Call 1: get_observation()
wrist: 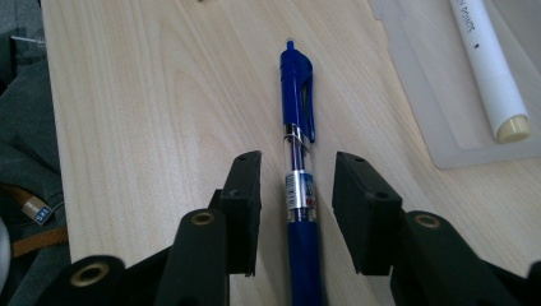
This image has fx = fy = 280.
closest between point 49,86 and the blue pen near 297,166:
The blue pen near 297,166.
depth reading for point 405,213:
2.7 in.
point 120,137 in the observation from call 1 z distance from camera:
5.4 in.
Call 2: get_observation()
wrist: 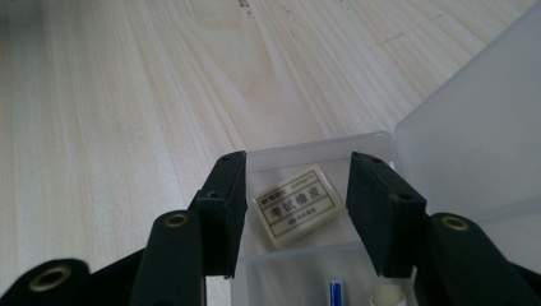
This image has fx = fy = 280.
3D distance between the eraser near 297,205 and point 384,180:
1.8 in.
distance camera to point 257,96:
6.1 in.
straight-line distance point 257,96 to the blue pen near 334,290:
4.0 in.
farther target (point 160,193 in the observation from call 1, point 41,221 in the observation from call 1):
Point 41,221 in the observation from call 1.
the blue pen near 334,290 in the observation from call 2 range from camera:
4.1 in.
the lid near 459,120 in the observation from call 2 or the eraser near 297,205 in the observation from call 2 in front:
The lid.
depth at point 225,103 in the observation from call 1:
5.6 in.
